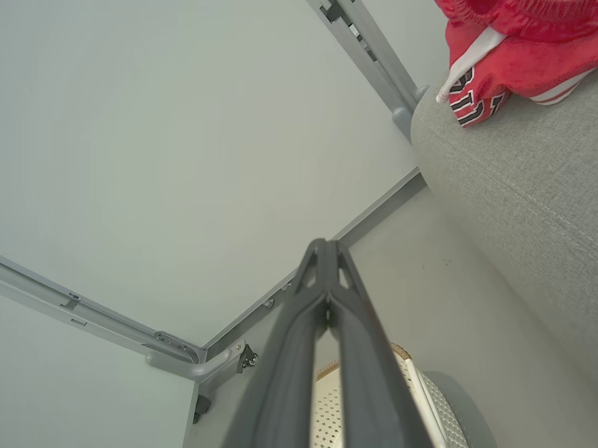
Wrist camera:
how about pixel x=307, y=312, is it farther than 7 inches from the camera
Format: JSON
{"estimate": false}
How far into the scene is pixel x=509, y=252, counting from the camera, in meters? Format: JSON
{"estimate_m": 0.261}
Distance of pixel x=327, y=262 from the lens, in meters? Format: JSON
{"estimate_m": 0.092}
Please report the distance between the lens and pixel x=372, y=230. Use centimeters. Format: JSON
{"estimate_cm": 86.9}
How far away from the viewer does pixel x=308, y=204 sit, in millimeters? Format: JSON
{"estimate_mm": 801}
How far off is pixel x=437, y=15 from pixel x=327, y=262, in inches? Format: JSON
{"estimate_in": 28.3}
